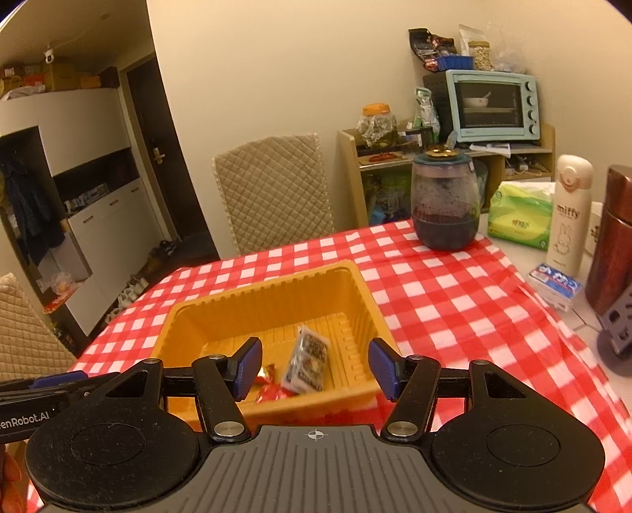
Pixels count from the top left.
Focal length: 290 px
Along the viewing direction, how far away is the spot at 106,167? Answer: 224.5 centimeters.
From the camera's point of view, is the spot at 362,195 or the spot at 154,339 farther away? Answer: The spot at 362,195.
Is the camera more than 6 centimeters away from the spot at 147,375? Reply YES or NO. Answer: YES.
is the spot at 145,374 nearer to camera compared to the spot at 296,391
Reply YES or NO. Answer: YES.
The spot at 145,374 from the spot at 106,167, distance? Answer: 315.6 centimeters.
